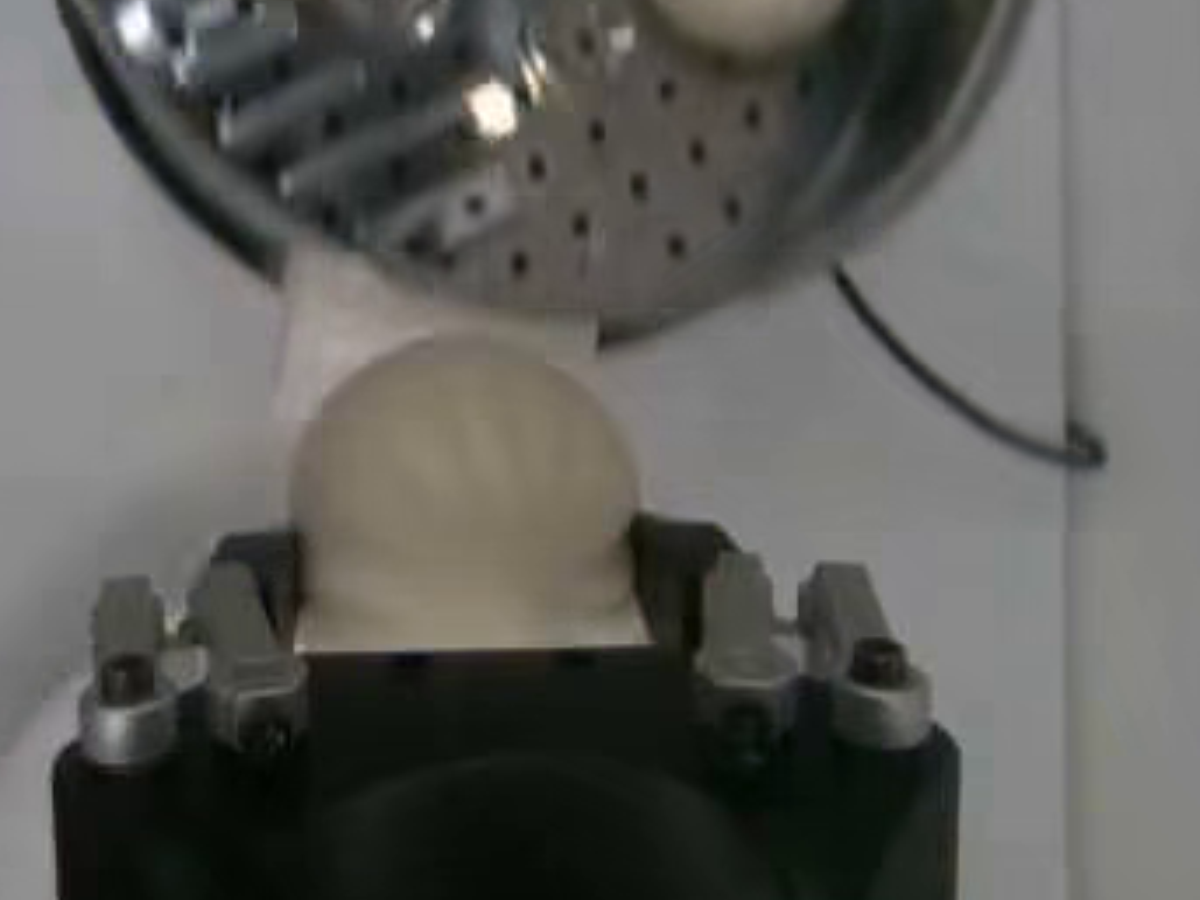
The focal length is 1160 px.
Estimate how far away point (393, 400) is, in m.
0.24
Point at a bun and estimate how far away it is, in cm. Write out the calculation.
Position in the image: (460, 478)
Opposite edges: (295, 498), (638, 490)
Size in pixels = sqrt((638 - 295)^2 + (498 - 490)^2) = 343 px
Real size ≈ 7.0 cm
Distance from the camera = focal length * real size / size in pixels = 1160 * 7.0 / 343 = 23.7 cm
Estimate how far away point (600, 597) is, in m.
0.23
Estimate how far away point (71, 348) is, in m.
0.48
